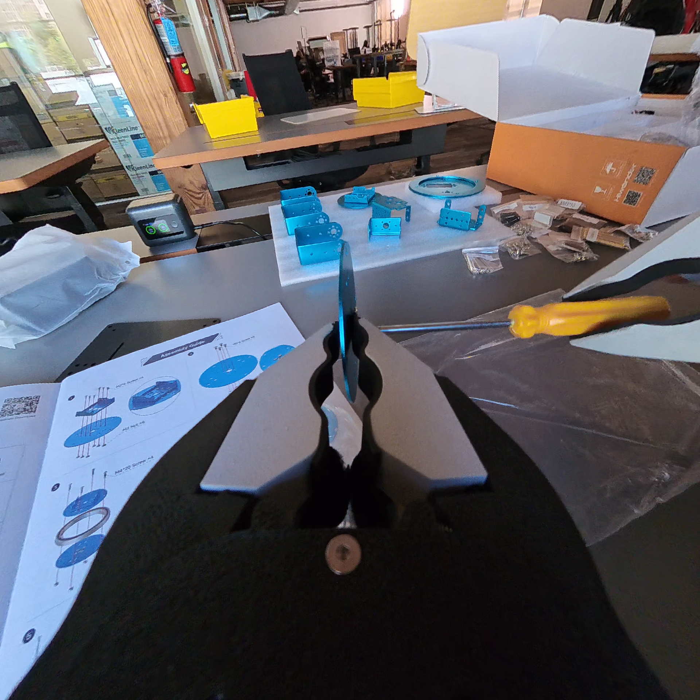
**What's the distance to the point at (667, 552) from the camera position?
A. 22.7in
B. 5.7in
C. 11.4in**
B.

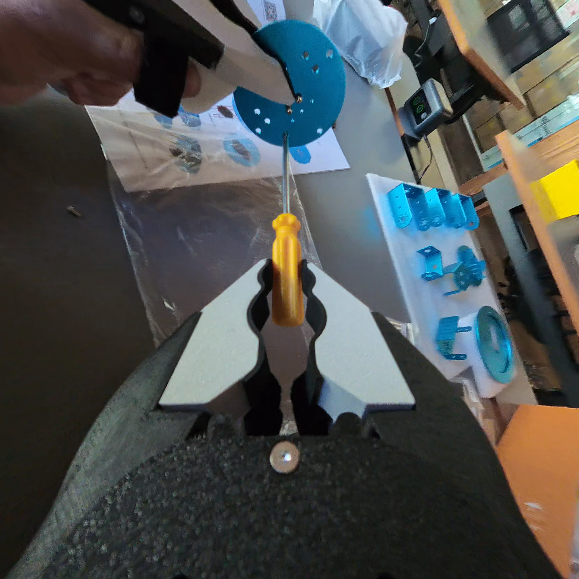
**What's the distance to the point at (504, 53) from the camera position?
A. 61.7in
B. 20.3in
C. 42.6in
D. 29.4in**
A.

